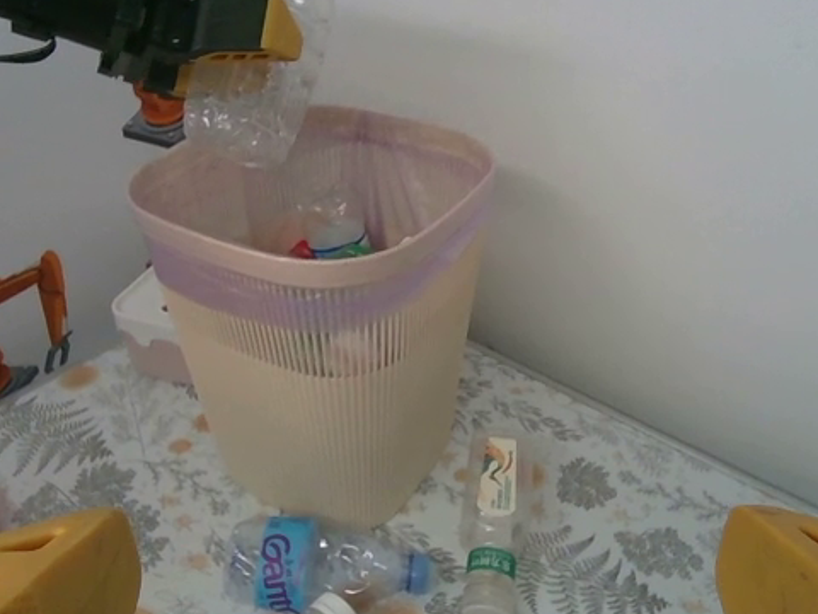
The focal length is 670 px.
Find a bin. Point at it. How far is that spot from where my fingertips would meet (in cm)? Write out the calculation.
Where the fingertips would meet: at (428, 542), depth ≈ 9.4 cm
Bin: at (326, 362), depth ≈ 46.0 cm
Forward = object depth - fingertip depth = 46.0 - 9.4 = 36.6 cm
Right of the fingertips ≈ -6.8 cm
Down from the fingertips ≈ 1.0 cm
Straight-line distance = √(forward² + right² + down²) = √(36.6² + (-6.8)² + 1.0²) = 37.2 cm
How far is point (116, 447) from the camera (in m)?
0.677
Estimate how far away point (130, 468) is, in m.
0.654
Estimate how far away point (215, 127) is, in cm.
42.3
